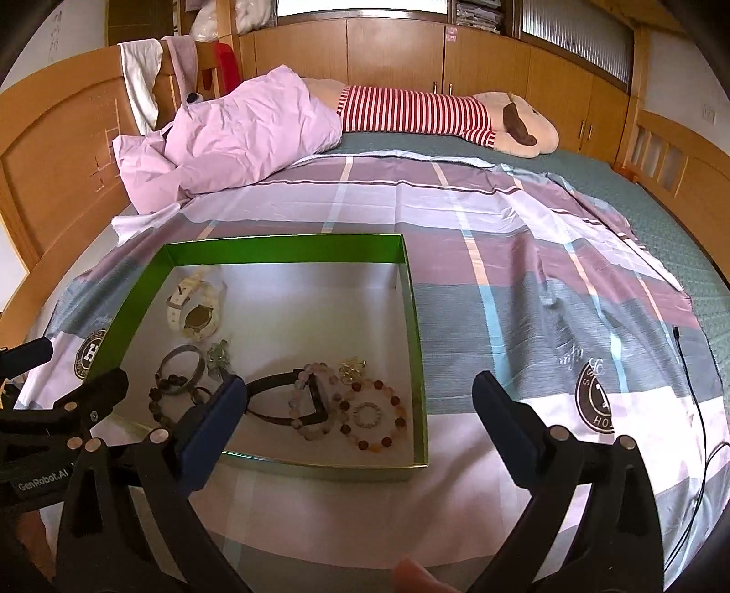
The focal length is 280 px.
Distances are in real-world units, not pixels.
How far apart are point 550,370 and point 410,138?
773mm

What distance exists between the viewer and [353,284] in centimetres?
30.4

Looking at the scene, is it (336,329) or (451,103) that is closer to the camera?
(336,329)

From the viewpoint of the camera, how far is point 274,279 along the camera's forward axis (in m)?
0.301

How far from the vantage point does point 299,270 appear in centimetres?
29.0

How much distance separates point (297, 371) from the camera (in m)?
0.213

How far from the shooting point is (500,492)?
0.157m

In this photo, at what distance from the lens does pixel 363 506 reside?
161 mm

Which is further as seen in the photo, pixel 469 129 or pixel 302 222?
pixel 469 129

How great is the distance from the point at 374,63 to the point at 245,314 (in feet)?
3.529

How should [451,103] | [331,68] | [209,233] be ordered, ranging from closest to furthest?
1. [209,233]
2. [451,103]
3. [331,68]

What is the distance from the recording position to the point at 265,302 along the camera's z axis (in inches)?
11.71

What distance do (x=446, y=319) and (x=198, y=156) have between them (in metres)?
0.552

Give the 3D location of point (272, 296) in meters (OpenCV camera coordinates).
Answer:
(-0.098, -0.001, 0.304)

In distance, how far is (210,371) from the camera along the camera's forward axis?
22.9 cm

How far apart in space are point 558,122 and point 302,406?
57.17 inches

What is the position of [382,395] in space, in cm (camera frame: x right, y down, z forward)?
(1.8, 8.1, 22.3)
